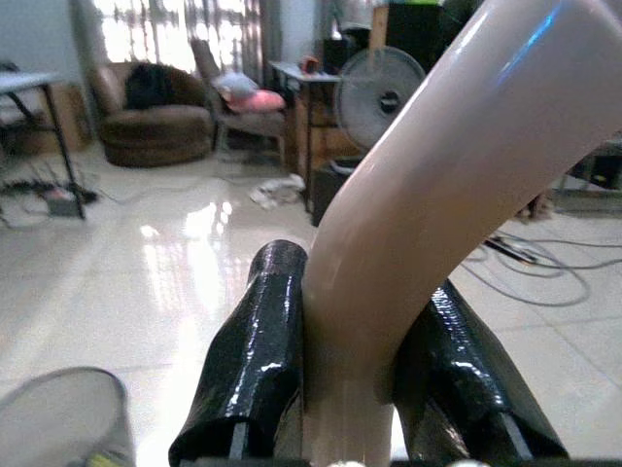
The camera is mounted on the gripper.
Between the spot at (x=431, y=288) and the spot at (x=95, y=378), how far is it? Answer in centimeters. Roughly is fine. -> Somewhere around 83 centimeters.
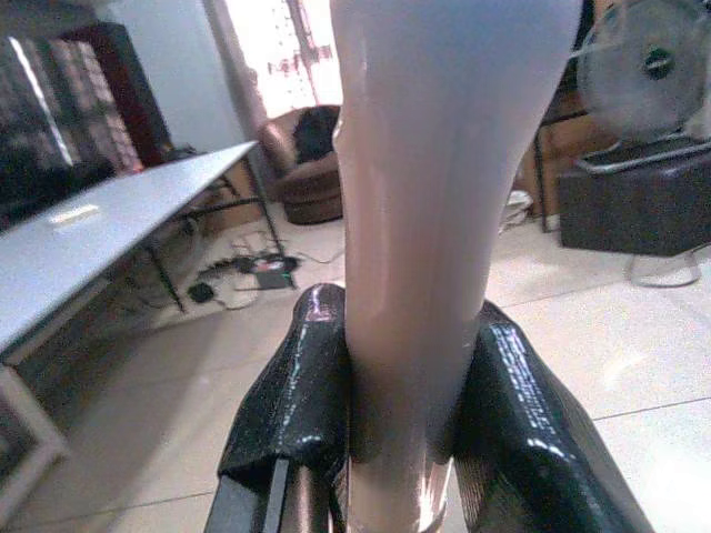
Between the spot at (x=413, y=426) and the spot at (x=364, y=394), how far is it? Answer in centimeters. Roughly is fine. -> Somewhere around 1 centimeter.
